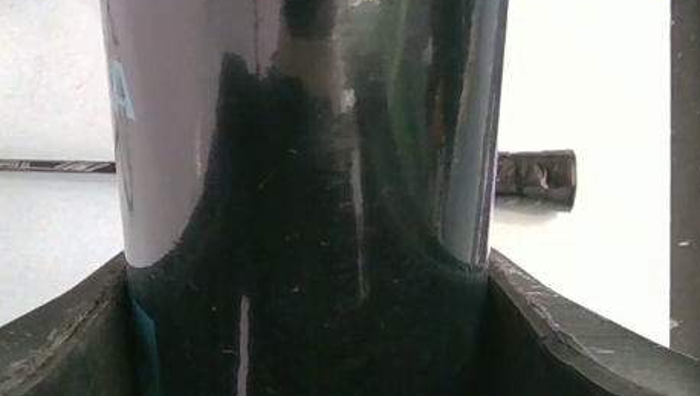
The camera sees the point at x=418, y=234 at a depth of 96 millimetres.
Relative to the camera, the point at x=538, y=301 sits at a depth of 107 millimetres.
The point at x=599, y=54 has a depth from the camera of 364 millimetres.
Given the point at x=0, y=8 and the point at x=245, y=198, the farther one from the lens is the point at x=0, y=8.
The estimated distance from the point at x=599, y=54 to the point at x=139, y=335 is 323 millimetres.
